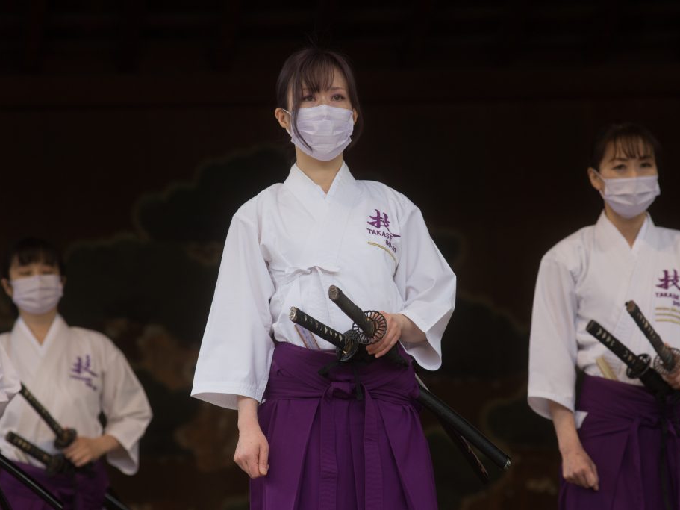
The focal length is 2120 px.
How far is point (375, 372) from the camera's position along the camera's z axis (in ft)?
17.8

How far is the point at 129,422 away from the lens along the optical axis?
387 inches

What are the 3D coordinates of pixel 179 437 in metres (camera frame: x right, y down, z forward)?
(-0.90, 1.02, 11.83)

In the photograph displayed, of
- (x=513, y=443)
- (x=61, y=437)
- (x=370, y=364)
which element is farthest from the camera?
(x=513, y=443)

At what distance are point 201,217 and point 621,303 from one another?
510 cm

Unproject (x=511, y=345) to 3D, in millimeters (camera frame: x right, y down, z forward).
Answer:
(954, 502, 11775)

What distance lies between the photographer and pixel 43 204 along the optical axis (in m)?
12.0

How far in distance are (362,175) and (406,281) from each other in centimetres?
595

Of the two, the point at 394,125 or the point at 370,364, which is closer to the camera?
the point at 370,364

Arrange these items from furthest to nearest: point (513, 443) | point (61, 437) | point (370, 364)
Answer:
point (513, 443) → point (61, 437) → point (370, 364)

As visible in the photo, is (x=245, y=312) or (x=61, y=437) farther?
(x=61, y=437)

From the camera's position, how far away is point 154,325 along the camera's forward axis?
39.2ft

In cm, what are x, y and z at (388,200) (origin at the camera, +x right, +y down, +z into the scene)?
(14, -15, 603)

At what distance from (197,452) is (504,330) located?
72.5 inches

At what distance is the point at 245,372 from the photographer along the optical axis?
17.8ft

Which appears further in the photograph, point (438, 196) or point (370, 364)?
point (438, 196)

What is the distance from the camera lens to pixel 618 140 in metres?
7.61

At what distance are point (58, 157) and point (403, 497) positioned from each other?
277 inches

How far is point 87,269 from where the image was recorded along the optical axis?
1200 cm

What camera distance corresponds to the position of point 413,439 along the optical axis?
5.44 m

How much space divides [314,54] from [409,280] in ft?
2.24

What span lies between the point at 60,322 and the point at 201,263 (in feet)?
7.37

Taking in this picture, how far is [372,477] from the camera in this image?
5246mm
